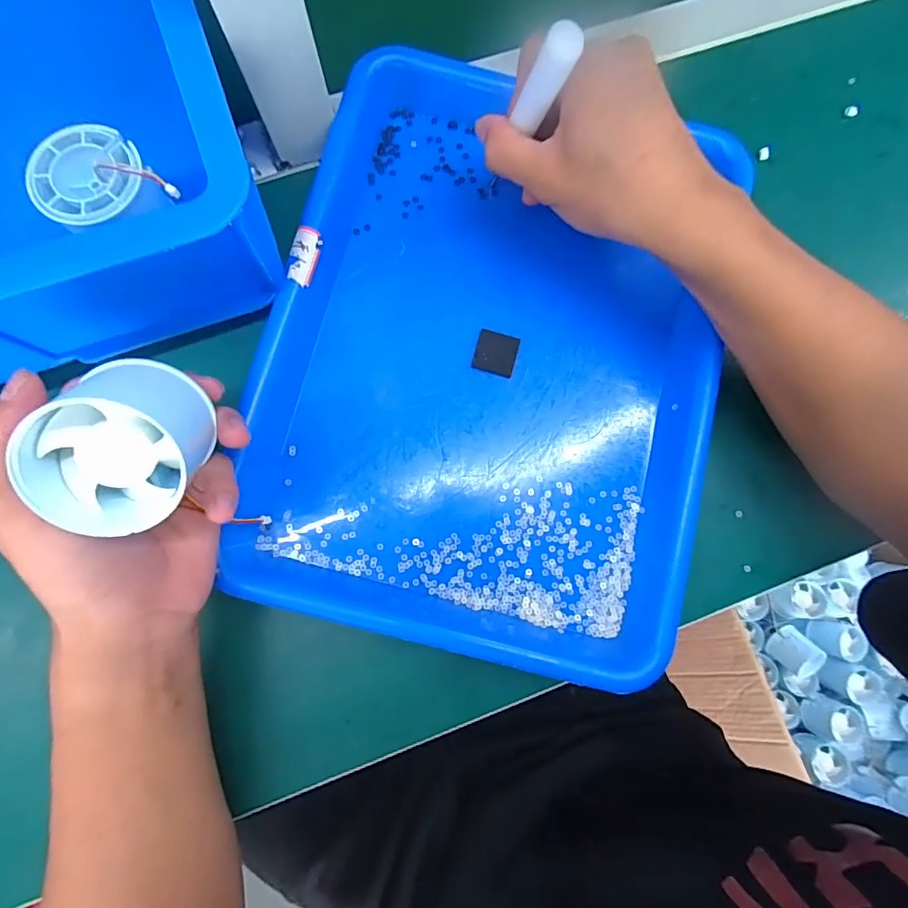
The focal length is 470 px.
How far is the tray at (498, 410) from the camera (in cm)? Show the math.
Opposite edges: (507, 76), (364, 630)
Physical size ≈ 33.3 cm
Apparent size = sqrt((507 - 364)^2 + (630 - 76)^2) = 572 px
Distance from the camera = focal length * physical size / apparent size = 470 * 33.3 / 572 = 27.4 cm
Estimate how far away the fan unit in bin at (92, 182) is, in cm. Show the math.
Opposite edges: (26, 190), (179, 190)
Physical size ≈ 7.8 cm
Apparent size = 179 - 26 = 153 px
Distance from the camera = focal length * physical size / apparent size = 470 * 7.8 / 153 = 24.0 cm
